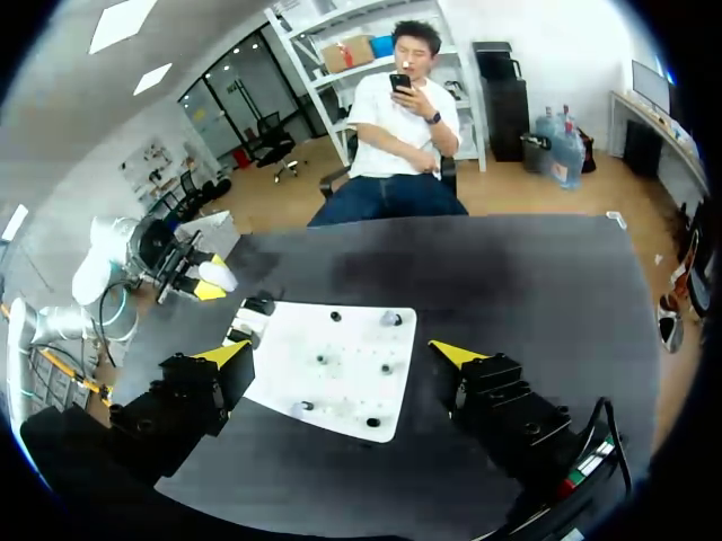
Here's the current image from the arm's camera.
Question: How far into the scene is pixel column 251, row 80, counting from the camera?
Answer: 9.5 ft

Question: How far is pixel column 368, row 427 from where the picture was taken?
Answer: 0.7 ft

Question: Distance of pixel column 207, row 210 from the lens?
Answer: 11.5 ft

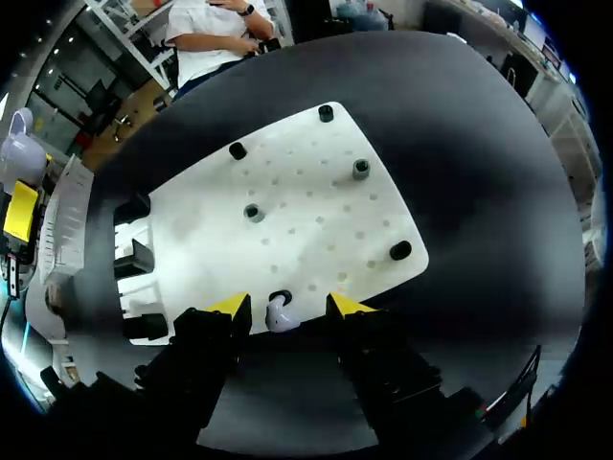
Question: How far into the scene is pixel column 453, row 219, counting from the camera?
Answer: 0.4 ft

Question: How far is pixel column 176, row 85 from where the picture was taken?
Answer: 2.3 ft

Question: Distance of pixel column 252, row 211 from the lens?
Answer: 0.4 ft

